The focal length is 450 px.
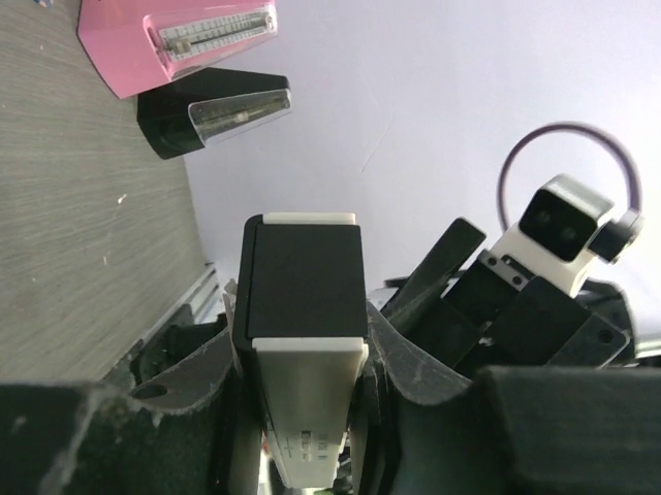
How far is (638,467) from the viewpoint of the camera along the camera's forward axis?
3.2 cm

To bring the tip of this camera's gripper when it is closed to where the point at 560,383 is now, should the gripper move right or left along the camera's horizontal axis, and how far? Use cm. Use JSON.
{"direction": "right", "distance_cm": 2.6}

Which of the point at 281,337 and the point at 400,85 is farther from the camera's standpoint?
the point at 400,85

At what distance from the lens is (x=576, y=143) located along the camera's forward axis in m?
0.826

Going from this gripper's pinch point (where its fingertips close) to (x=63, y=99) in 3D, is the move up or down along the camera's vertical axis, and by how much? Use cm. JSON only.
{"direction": "up", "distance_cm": 15.4}

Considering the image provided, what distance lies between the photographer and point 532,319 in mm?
276

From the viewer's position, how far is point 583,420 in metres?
0.036

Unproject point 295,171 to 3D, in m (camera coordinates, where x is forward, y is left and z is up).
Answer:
(0.814, 0.064, 0.138)

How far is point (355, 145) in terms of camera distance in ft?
2.659

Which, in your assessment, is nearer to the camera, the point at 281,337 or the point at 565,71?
the point at 281,337

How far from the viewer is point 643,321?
90.0cm

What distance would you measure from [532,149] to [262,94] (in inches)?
20.25

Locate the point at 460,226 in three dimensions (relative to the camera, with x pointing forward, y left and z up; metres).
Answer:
(0.291, -0.084, 0.014)

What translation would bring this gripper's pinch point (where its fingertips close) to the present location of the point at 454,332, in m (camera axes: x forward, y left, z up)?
(0.139, -0.086, -0.036)

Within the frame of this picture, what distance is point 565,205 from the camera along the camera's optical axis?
0.271 meters

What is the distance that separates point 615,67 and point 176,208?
79.8 cm

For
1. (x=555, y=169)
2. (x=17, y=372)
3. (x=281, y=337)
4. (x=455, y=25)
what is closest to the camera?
(x=281, y=337)

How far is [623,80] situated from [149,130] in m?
0.809

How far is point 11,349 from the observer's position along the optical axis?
289 mm

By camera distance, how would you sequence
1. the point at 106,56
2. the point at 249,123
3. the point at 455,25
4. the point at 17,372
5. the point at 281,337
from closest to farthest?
1. the point at 281,337
2. the point at 17,372
3. the point at 106,56
4. the point at 249,123
5. the point at 455,25

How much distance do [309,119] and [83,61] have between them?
413 mm

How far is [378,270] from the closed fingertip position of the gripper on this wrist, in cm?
72.0

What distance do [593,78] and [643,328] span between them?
50.3 cm

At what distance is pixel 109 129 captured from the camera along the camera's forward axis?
1.593 ft

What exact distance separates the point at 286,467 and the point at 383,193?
0.725 m

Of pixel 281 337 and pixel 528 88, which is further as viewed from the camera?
pixel 528 88

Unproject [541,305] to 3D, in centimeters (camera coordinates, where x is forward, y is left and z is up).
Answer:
(27.7, -13.0, -3.6)
